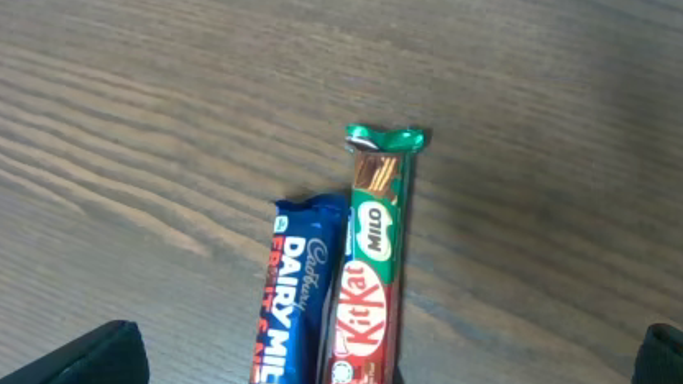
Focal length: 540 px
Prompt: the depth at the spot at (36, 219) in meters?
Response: The spot at (36, 219) sits about 0.301 metres away.

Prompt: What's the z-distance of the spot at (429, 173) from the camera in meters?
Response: 0.272 metres from the camera.

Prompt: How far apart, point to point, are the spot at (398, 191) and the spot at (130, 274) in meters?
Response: My estimate is 0.144 metres.

